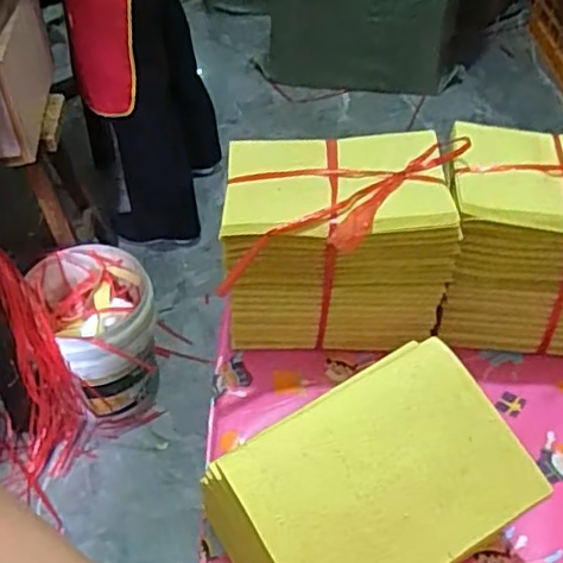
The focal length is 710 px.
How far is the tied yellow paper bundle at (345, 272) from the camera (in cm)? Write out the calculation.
Edges: (220, 238), (461, 238)
Real size ≈ 19.0 cm
Size in the image = 461 − 220 = 241 px
Distance = focal length × real size / size in the image = 710 × 19.0 / 241 = 56.0 cm
